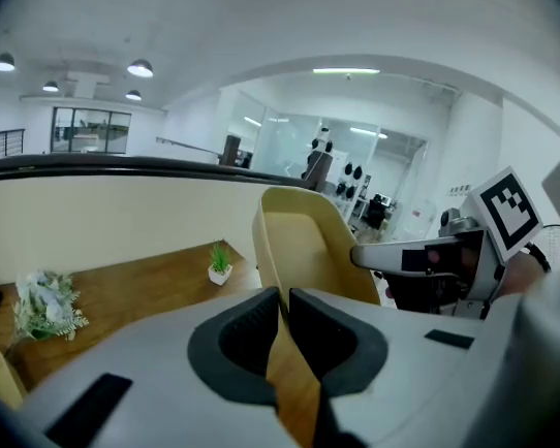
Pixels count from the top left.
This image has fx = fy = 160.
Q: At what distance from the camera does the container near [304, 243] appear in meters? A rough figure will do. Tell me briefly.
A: Along the camera's viewing axis, the container near [304, 243] is 0.2 metres out.
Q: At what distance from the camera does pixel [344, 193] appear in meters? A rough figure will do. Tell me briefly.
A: Along the camera's viewing axis, pixel [344, 193] is 2.9 metres out.
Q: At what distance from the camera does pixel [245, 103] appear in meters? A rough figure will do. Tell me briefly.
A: Along the camera's viewing axis, pixel [245, 103] is 2.9 metres out.
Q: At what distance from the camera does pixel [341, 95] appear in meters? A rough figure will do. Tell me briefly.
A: Along the camera's viewing axis, pixel [341, 95] is 2.4 metres out.
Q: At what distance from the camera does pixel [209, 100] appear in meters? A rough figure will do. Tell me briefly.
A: Along the camera's viewing axis, pixel [209, 100] is 2.5 metres out.
